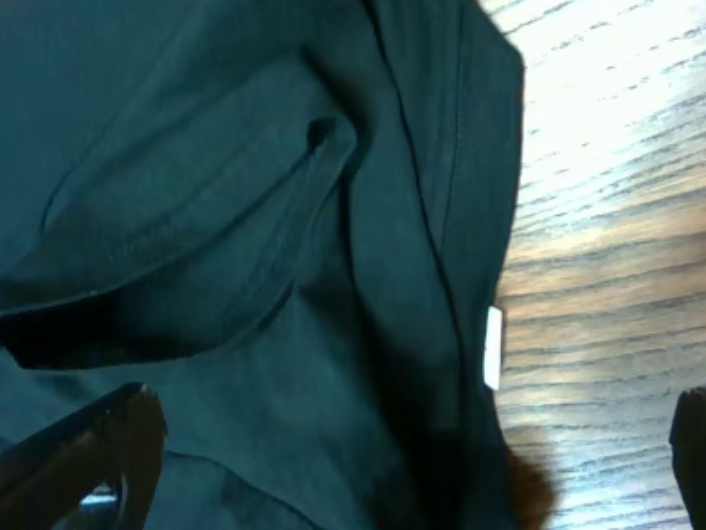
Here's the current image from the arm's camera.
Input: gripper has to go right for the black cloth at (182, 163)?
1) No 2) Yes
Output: 1)
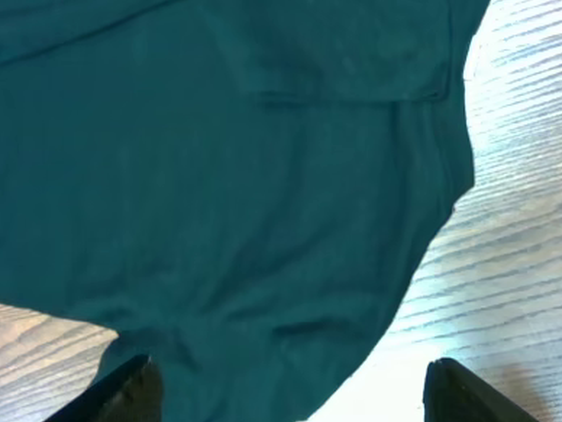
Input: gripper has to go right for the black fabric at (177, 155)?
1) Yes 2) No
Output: 2)
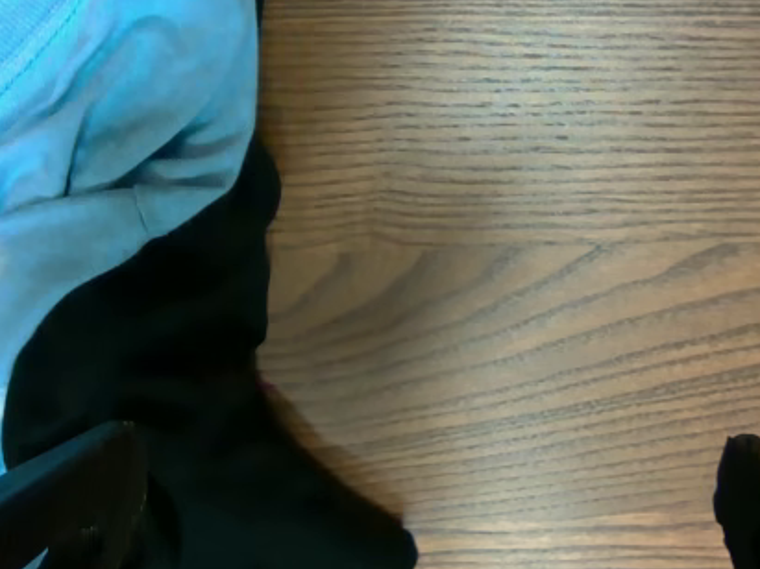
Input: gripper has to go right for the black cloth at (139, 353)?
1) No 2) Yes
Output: 1)
